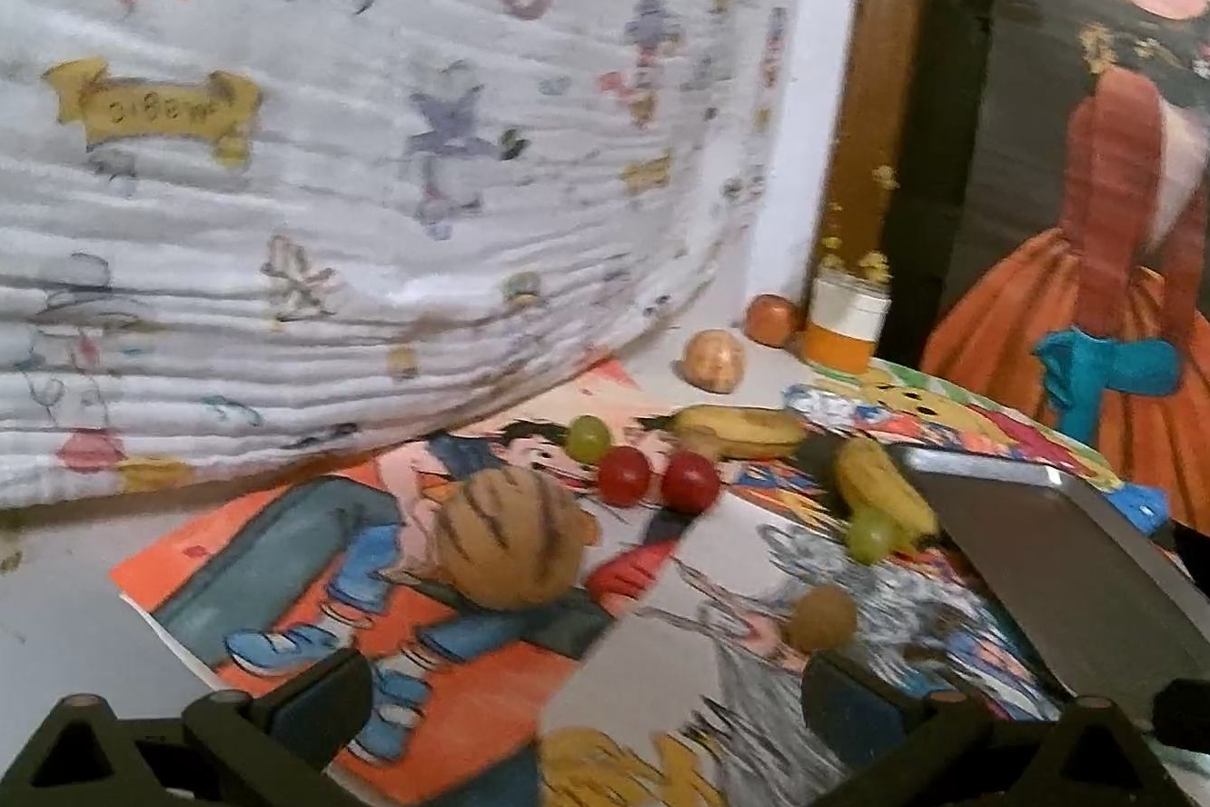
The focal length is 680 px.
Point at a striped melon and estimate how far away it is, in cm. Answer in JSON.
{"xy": [510, 538], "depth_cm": 21.4}
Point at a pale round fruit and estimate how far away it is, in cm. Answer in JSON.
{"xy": [713, 359], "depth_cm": 52.6}
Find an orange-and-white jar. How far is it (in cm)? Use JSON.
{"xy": [847, 323], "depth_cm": 65.9}
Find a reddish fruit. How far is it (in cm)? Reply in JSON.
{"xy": [769, 320], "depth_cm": 72.4}
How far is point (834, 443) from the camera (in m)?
0.48
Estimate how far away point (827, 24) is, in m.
0.63
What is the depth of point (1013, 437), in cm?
60.1
